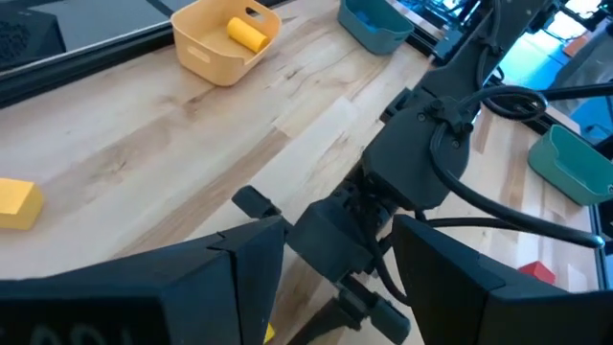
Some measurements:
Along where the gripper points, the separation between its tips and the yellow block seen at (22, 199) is 12.1 cm.
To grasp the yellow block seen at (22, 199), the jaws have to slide left.
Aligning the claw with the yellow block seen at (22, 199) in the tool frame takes 23.5 cm left and 4.4 cm down.
